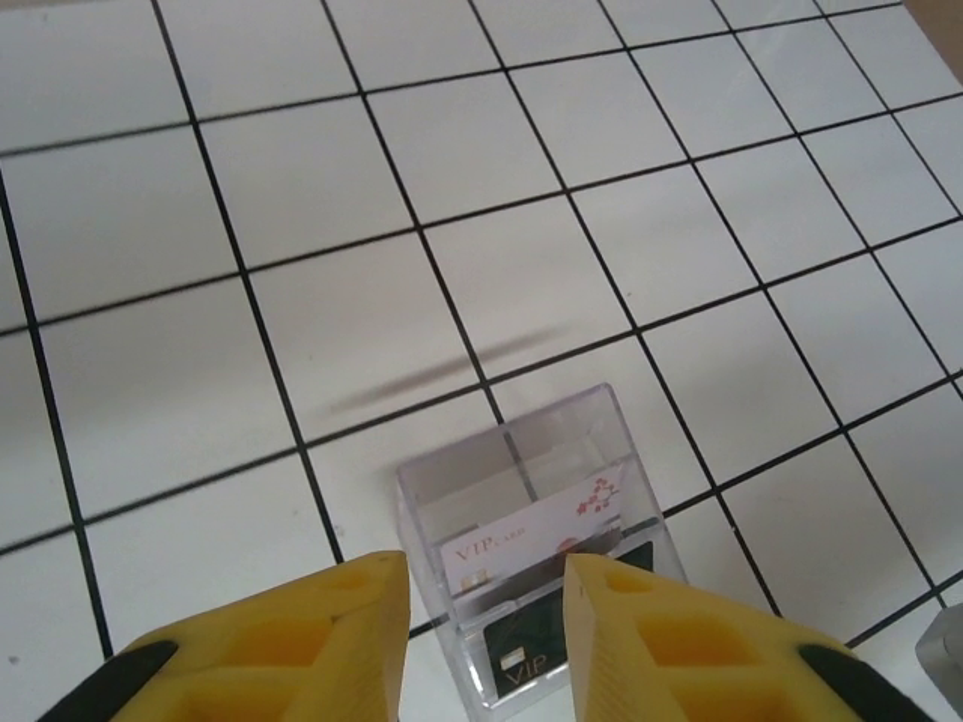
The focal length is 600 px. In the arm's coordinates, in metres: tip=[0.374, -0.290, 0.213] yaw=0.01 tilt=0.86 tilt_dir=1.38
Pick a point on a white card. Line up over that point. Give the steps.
White card: at (527, 530)
Spot straight below the gripper: (385, 594)
Gap right in the image: about 0.053 m
Gap up in the image: about 0.024 m
Image right, in the arm's axes = (cos(yaw), sin(yaw)) = (cos(0.01), sin(0.01)) = (1.000, 0.010)
Image up, in the arm's axes = (-sin(yaw), cos(yaw)) = (-0.010, 1.000)
Move = gap right * image right + gap up * image up = 0.053 * (1.000, 0.010) + 0.024 * (-0.010, 1.000) = (0.053, 0.025) m
New position = tip + move = (0.374, -0.290) + (0.053, 0.025) = (0.427, -0.265) m
Distance to move = sqrt(0.053^2 + 0.025^2) = 0.059 m
Lined up to begin with (within 0.02 m)? 0.059 >= 0.02, so no
